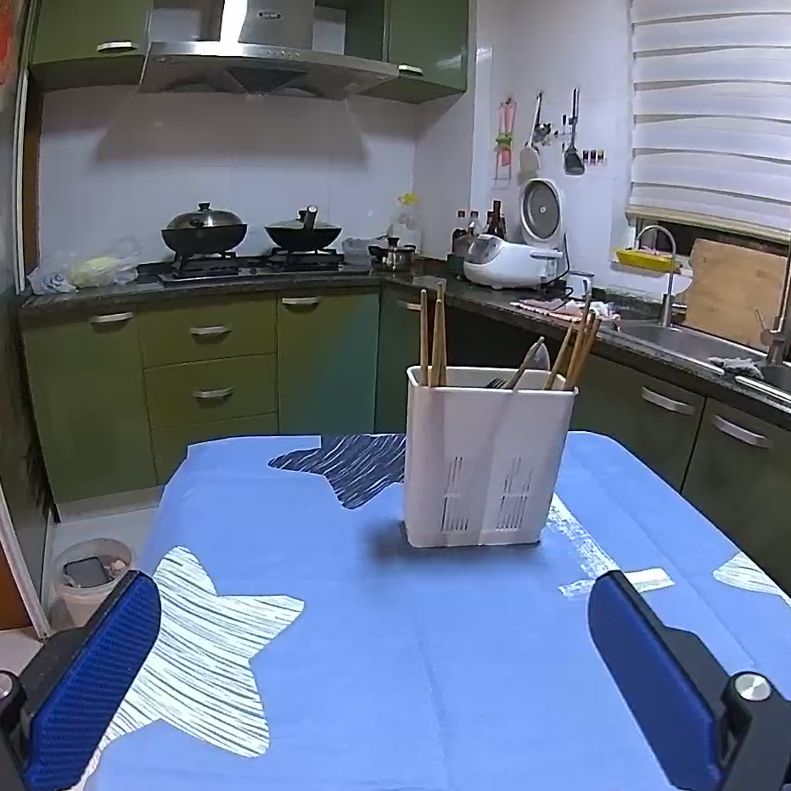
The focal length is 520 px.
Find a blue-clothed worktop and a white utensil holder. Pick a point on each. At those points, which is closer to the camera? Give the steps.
Blue-clothed worktop: pixel (421, 692), depth ≈ 32.1 cm
White utensil holder: pixel (490, 457), depth ≈ 44.2 cm
Depths: 32.1 < 44.2
Answer: blue-clothed worktop
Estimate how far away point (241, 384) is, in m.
1.791
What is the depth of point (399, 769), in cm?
26.3
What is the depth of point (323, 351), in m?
1.892
